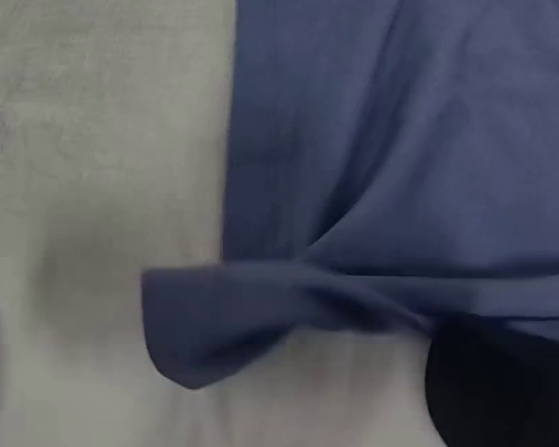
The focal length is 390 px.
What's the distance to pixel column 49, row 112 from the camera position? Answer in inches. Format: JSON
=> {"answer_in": 5.9}
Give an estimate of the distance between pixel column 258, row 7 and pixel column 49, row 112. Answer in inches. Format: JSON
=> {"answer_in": 4.7}
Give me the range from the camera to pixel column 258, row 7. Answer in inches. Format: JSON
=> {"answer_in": 7.0}
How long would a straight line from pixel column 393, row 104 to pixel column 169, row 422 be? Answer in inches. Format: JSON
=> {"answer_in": 6.5}
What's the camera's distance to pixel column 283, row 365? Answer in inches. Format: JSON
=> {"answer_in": 5.3}
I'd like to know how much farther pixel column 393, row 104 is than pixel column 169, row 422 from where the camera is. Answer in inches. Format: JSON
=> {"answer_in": 1.5}
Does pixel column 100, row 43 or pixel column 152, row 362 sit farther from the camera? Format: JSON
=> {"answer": "pixel column 100, row 43"}
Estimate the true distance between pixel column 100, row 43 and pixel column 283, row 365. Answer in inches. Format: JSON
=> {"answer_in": 6.6}
